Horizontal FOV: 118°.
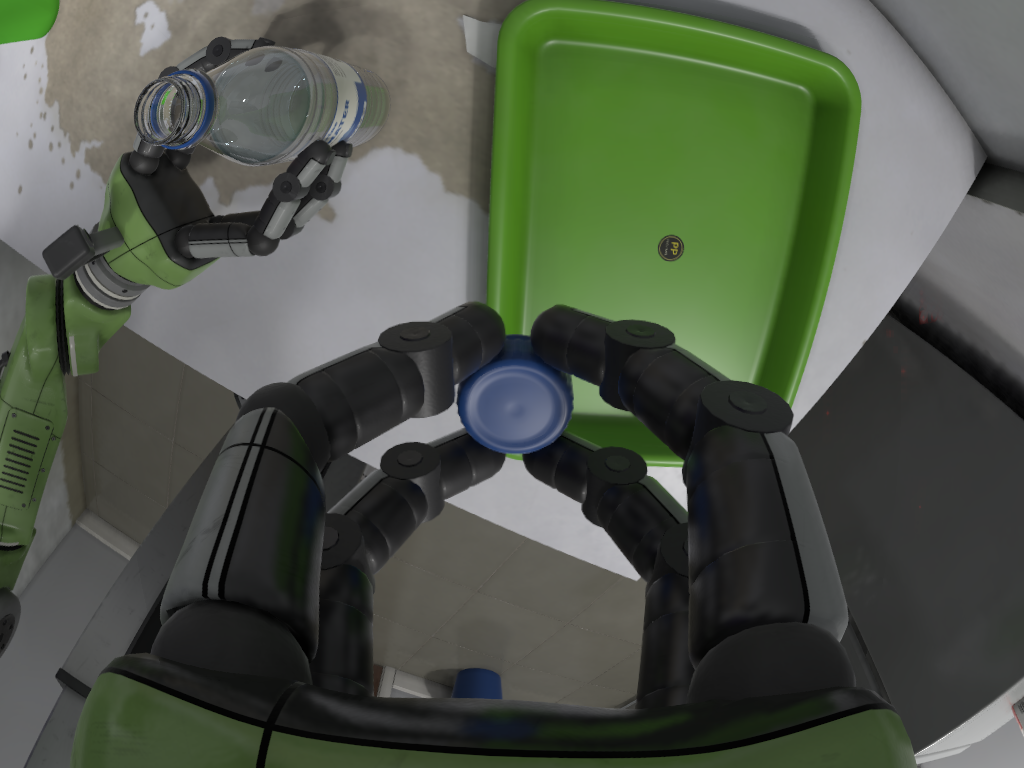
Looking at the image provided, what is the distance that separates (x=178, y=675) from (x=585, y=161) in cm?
35.3

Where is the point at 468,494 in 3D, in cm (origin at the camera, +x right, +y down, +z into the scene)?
(-4.2, 10.8, 47.5)

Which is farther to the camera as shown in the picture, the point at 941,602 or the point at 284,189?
the point at 941,602

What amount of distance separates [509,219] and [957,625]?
2.831ft

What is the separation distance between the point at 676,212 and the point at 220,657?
368 mm

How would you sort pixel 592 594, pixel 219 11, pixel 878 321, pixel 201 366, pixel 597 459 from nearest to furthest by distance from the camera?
pixel 597 459
pixel 219 11
pixel 878 321
pixel 201 366
pixel 592 594

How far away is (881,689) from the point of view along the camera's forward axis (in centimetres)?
55.2

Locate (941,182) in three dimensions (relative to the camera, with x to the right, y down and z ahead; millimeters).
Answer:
(385, -180, 299)

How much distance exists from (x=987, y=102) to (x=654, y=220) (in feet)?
1.064

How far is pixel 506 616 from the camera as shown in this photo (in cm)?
176.8

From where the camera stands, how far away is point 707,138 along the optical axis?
0.308m

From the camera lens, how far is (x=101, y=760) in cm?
2.0

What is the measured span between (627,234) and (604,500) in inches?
10.81

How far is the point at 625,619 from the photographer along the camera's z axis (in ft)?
5.799

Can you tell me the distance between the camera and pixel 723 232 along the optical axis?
342mm

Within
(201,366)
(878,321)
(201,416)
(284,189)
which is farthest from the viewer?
(201,416)

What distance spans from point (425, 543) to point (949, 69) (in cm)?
168.6

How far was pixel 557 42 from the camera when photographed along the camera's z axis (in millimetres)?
281

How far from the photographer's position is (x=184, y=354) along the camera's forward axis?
0.410m

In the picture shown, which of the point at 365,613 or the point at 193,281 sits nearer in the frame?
the point at 365,613

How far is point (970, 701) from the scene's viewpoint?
38.9 centimetres

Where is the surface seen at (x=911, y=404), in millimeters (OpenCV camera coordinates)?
(798, 41, 766)

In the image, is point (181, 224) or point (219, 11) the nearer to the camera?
point (181, 224)
